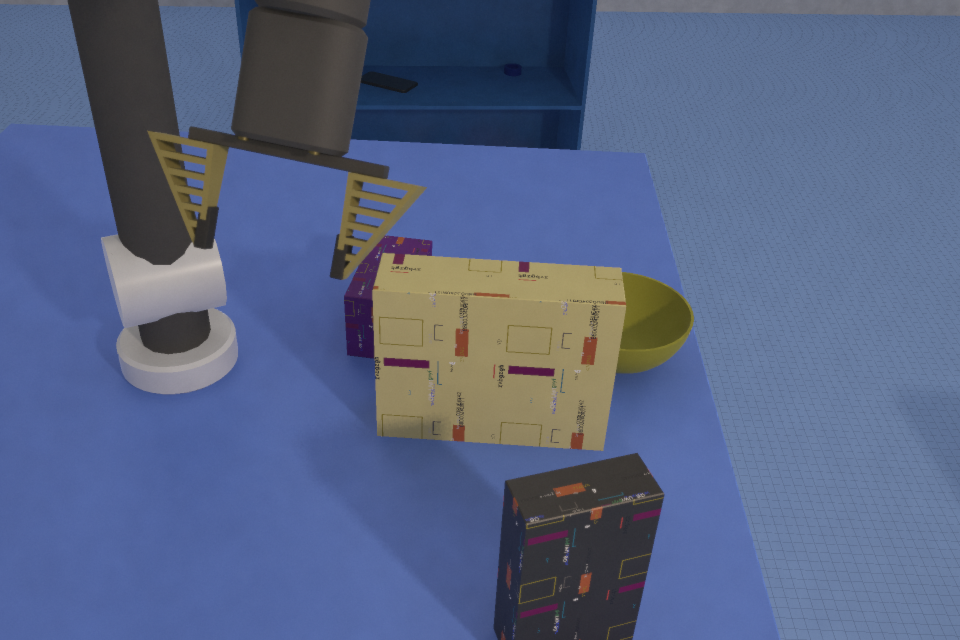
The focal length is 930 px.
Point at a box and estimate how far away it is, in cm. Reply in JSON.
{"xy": [576, 551], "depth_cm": 62.2}
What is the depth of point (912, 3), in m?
4.198
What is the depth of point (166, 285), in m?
0.863
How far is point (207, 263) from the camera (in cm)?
87.5
